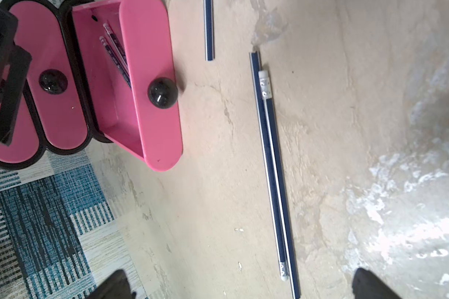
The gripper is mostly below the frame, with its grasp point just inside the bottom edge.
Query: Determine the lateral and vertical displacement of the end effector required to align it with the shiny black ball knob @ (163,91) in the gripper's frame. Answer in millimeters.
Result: The in-plane displacement from the gripper axis to the shiny black ball knob @ (163,91) amounts to 82 millimeters left and 21 millimeters up.
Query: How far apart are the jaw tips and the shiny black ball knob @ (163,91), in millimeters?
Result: The fingertips are 205 millimeters from the shiny black ball knob @ (163,91).
